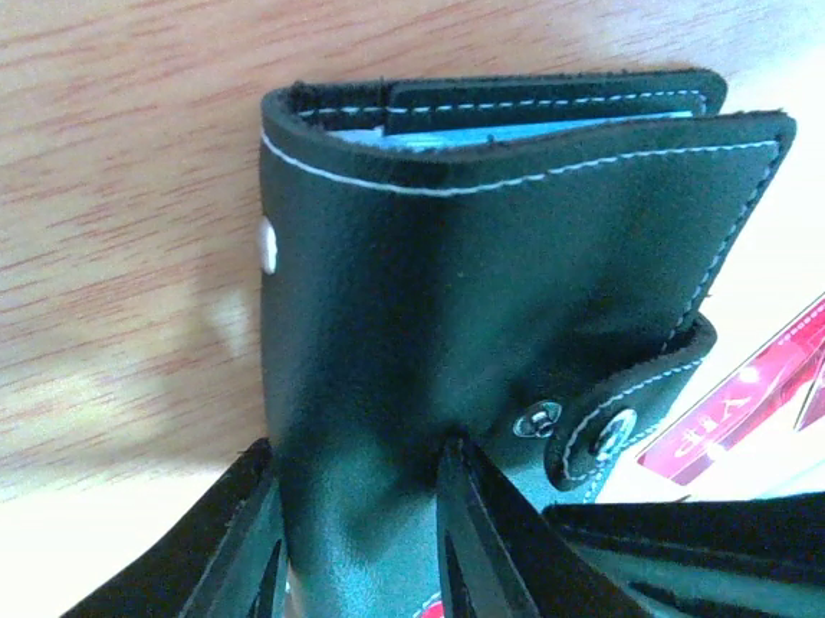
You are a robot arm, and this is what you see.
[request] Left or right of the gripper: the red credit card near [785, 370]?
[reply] right
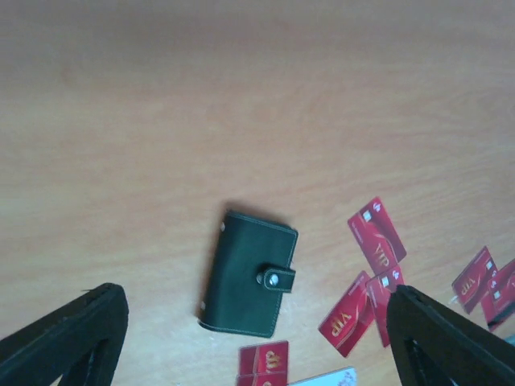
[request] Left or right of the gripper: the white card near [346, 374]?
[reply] right
